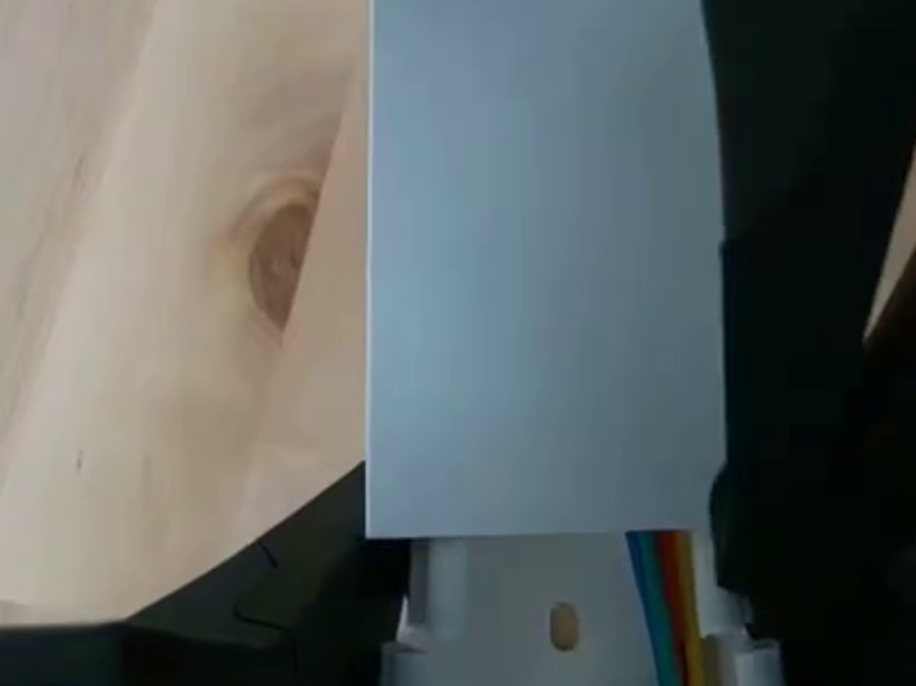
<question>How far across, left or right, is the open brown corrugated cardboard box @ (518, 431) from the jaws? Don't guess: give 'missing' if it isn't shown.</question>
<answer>missing</answer>
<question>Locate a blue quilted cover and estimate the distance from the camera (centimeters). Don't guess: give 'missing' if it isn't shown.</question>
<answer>missing</answer>
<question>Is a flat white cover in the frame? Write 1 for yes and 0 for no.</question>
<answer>1</answer>
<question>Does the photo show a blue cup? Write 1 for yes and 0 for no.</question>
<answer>0</answer>
